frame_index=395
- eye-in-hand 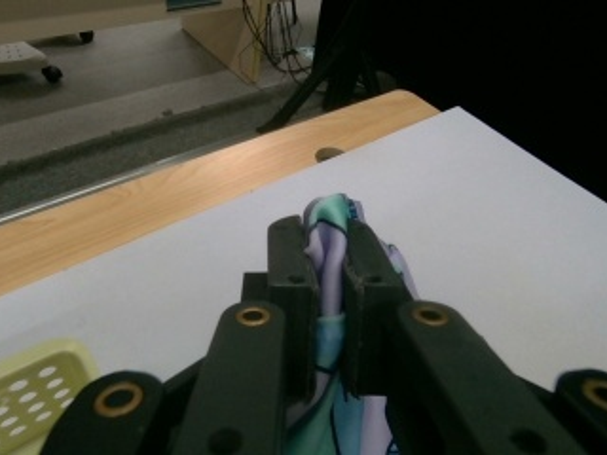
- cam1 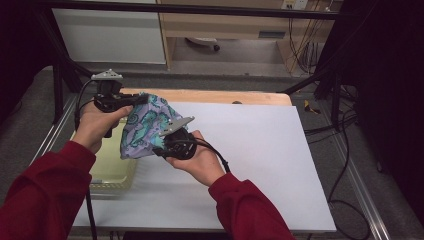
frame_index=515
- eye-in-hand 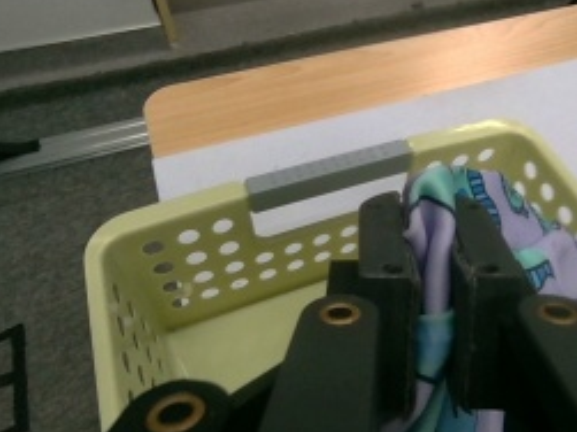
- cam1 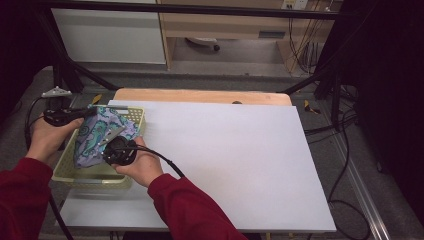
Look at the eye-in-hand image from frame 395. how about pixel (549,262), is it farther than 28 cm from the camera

Yep

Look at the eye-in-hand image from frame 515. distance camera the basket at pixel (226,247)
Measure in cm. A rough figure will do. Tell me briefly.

Somewhere near 25 cm.

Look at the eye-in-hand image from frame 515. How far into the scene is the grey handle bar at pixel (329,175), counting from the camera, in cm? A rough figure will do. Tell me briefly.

Close to 23 cm.

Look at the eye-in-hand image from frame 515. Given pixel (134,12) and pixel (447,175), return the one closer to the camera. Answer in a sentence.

That's pixel (447,175).

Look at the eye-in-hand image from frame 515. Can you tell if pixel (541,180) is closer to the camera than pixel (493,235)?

Nope

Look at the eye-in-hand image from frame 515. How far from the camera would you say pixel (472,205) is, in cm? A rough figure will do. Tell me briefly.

Depth: 10 cm.

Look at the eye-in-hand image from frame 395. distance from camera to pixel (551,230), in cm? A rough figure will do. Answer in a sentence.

Its depth is about 50 cm.

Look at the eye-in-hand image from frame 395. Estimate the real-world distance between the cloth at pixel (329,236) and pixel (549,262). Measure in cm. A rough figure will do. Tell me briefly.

45 cm

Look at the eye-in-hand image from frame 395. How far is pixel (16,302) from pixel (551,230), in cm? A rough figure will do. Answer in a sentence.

The distance is about 56 cm.

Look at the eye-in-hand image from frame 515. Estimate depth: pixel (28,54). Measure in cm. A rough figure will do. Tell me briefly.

Close to 130 cm.

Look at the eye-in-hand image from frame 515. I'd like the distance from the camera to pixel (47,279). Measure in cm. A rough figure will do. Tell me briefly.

Approximately 102 cm.

